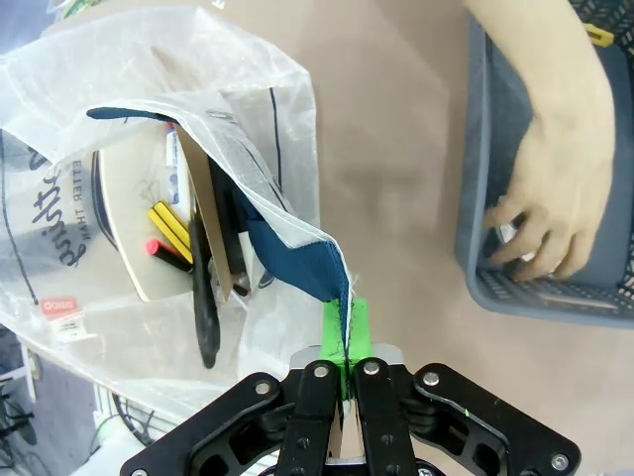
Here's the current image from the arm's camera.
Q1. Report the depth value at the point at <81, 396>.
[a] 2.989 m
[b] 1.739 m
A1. [b]

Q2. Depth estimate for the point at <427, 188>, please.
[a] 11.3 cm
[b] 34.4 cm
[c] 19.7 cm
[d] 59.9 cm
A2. [b]

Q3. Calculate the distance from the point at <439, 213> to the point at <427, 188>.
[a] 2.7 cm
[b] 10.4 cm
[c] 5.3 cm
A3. [a]

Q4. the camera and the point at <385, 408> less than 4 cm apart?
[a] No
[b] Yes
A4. [a]

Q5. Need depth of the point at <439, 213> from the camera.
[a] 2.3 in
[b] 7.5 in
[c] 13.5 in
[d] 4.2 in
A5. [c]

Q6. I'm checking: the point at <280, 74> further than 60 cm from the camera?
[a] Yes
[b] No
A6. [b]

